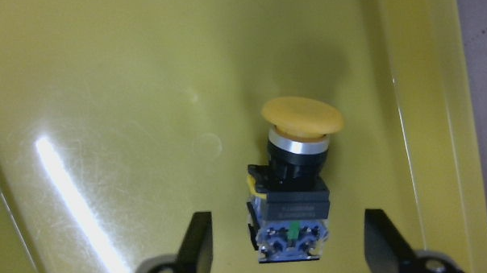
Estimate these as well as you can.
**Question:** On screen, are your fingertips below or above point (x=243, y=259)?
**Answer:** above

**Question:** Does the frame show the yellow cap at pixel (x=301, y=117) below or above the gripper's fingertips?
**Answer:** above

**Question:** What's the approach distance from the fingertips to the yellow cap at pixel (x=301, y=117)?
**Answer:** 1.7cm

